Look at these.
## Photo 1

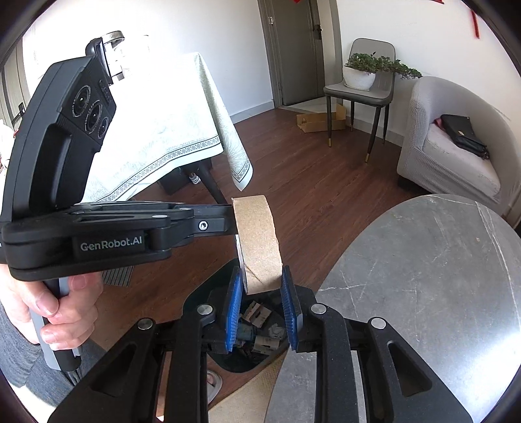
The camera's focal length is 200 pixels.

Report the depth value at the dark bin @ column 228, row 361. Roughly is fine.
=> 36 centimeters
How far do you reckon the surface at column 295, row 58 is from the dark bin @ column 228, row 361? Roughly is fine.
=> 263 centimeters
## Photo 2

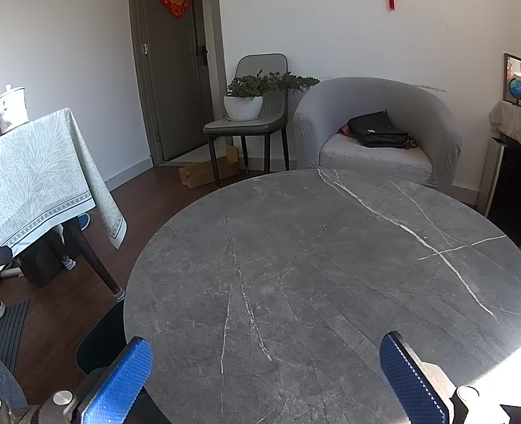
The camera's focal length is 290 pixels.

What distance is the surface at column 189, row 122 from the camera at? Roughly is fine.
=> 274 centimeters
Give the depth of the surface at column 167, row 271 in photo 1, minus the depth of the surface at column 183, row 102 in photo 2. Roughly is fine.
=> -181 centimeters
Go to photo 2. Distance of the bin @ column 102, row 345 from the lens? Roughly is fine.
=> 52 centimeters
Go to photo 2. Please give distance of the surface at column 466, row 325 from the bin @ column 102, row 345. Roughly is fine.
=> 67 centimeters
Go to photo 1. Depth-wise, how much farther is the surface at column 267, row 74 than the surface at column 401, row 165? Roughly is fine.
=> 94 centimeters
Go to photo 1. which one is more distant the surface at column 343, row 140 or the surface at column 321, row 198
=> the surface at column 343, row 140
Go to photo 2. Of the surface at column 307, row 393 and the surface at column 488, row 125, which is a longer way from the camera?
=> the surface at column 488, row 125
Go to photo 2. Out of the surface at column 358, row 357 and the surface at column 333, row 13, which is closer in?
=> the surface at column 358, row 357
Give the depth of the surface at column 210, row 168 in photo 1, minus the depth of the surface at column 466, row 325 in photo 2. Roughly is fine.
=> 113 centimeters
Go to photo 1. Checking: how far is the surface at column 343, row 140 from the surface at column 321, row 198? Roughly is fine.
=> 71 centimeters
